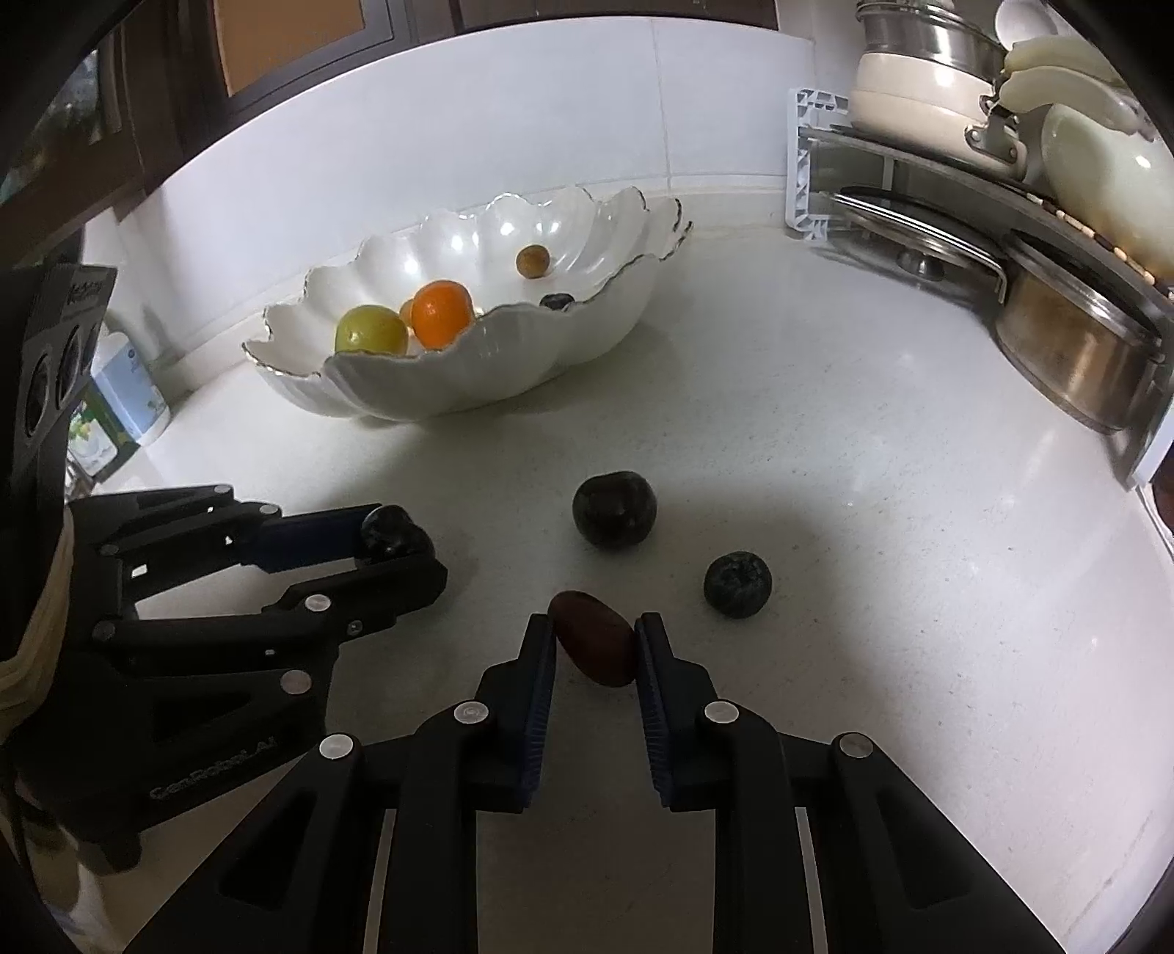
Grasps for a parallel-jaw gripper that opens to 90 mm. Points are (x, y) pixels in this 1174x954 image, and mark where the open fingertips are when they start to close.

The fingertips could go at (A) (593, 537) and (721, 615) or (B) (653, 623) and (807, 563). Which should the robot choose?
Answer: B

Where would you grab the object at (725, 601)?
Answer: [[673, 576], [798, 611]]

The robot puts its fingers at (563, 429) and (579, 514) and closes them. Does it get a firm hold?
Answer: No

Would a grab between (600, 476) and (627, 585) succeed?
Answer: Yes

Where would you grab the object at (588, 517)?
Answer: [[558, 477], [690, 578]]

